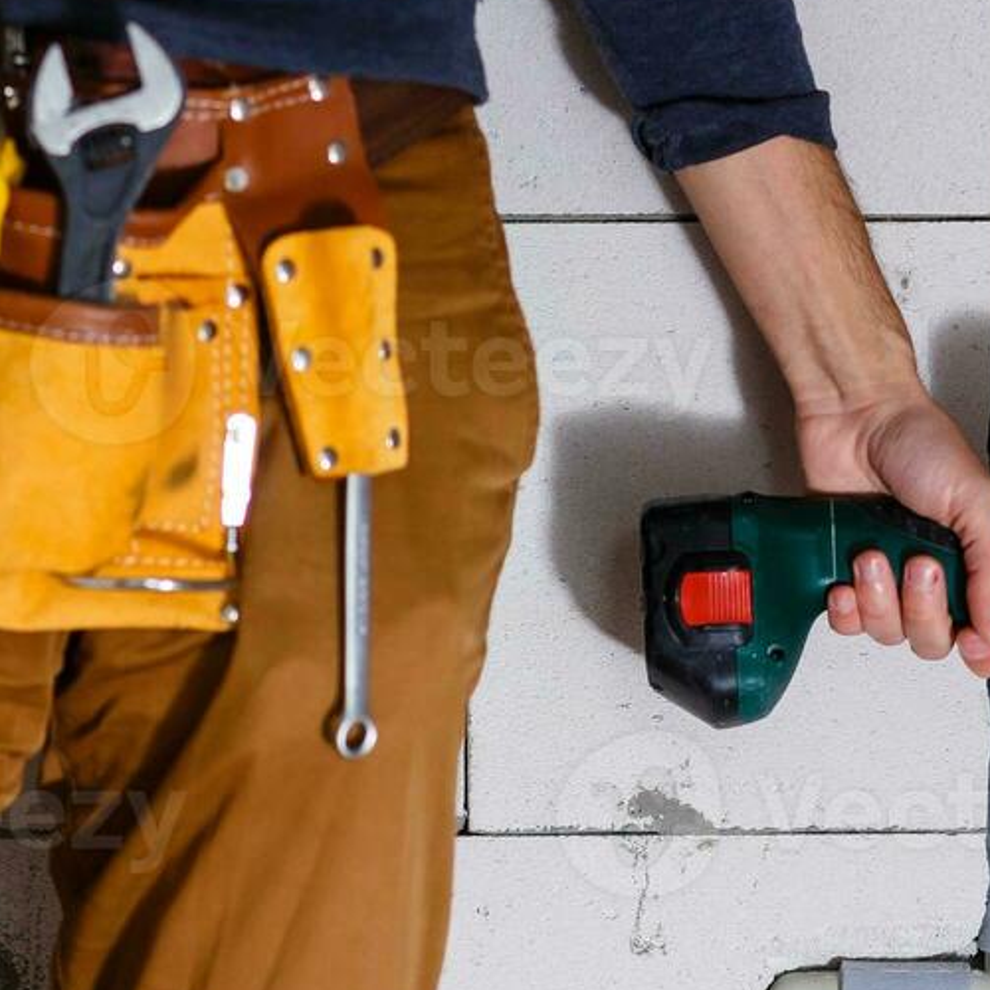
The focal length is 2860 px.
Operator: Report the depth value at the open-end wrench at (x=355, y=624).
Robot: About 1158 mm
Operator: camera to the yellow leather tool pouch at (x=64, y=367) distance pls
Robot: About 1081 mm
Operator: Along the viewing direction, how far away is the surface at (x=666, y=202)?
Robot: About 1445 mm
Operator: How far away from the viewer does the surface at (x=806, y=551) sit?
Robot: About 1352 mm
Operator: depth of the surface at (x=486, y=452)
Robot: About 1212 mm
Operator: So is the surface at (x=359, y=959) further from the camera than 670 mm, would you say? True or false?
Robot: True
